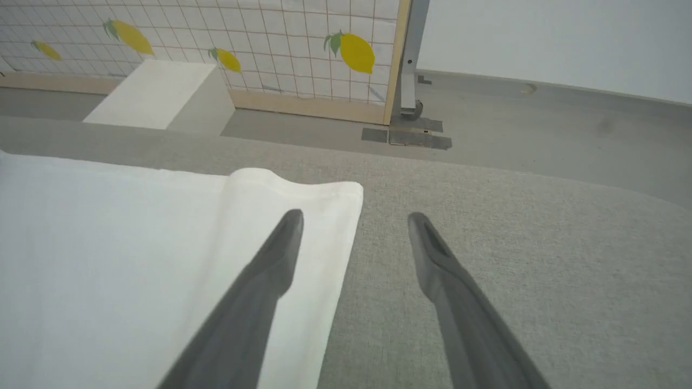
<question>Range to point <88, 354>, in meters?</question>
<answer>0.136 meters</answer>
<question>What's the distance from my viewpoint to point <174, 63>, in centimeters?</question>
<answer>71.8 centimeters</answer>
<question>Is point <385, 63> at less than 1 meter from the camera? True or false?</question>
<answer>true</answer>
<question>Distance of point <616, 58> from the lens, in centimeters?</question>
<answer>67.6 centimeters</answer>
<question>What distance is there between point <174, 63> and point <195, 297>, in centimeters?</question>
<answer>80.2 centimeters</answer>
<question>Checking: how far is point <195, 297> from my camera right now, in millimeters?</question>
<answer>154 millimeters</answer>
